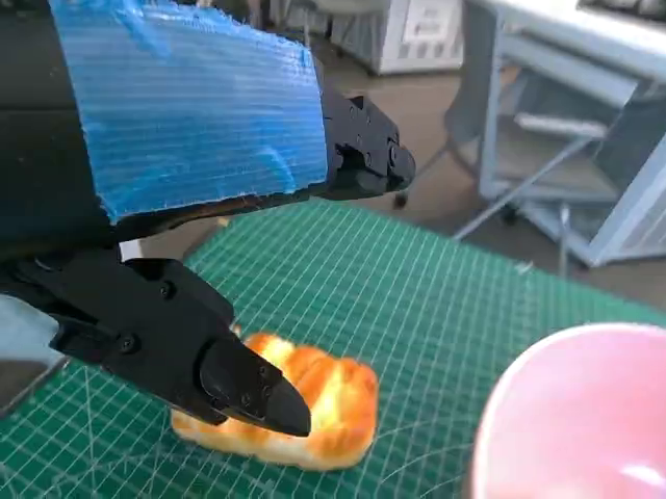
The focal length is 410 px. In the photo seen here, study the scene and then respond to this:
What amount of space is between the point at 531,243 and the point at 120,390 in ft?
4.411

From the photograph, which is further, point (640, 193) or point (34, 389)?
point (640, 193)

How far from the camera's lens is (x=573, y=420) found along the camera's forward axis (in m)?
0.195

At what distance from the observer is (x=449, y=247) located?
0.363 metres

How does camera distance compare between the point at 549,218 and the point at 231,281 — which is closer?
the point at 231,281

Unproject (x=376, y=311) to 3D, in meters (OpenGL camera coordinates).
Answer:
(0.032, -0.043, -0.298)

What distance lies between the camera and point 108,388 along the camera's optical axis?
22.9cm

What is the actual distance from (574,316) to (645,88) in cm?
94.6

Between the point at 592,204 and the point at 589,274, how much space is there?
0.277m

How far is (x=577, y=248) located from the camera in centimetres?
129.8

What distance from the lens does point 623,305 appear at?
1.094 ft

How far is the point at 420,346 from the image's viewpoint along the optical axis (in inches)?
10.98

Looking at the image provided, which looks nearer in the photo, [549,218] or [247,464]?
[247,464]

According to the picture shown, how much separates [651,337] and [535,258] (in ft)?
3.929

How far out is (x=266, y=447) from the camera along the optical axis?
0.640 ft

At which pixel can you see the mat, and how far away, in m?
(416, 364), 0.268 m

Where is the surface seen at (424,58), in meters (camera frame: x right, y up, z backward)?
(0.567, 1.191, -2.495)

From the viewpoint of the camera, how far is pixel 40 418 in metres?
0.213
